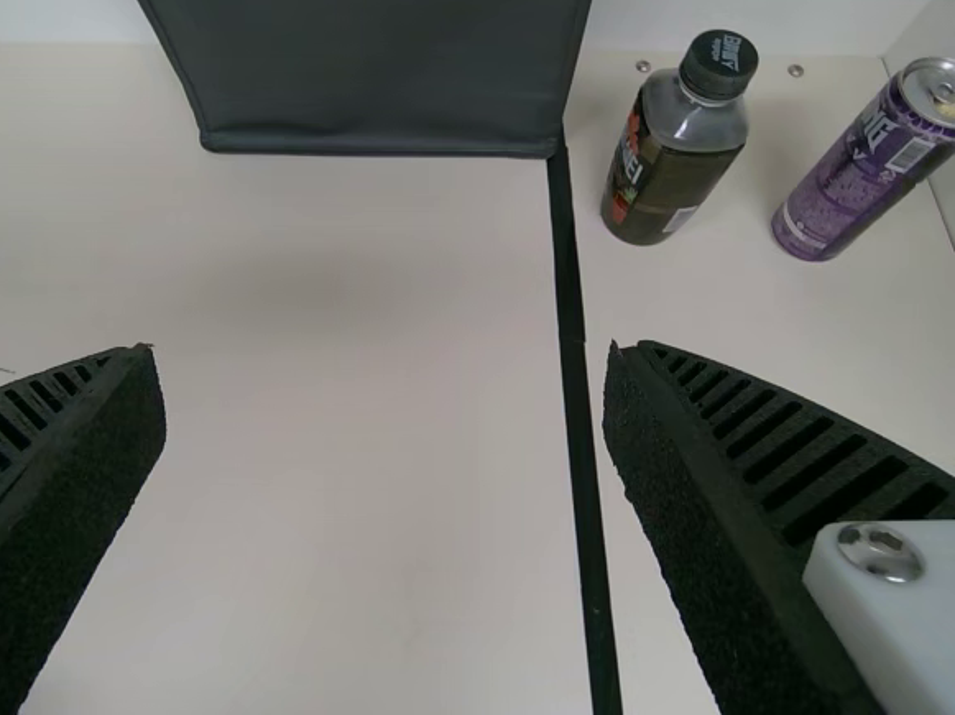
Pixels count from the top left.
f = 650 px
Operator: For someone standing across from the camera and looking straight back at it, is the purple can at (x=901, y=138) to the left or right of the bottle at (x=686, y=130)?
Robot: Left
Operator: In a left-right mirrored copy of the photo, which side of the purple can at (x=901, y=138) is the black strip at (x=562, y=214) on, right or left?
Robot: Right
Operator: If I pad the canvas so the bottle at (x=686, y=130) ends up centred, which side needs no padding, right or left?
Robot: Left
